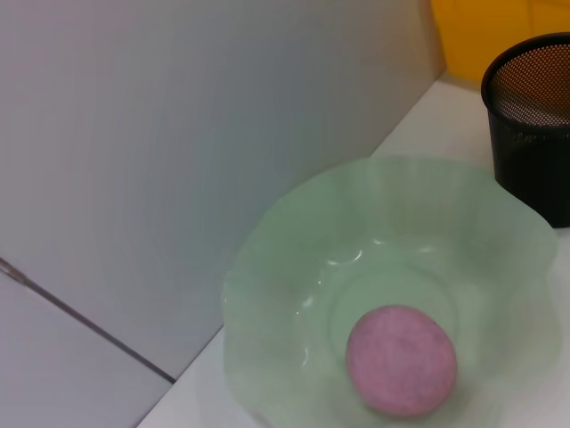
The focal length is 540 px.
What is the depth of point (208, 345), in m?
0.430
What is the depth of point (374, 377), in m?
0.314
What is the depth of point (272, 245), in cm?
40.3
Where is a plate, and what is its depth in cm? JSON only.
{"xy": [267, 295], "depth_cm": 40.0}
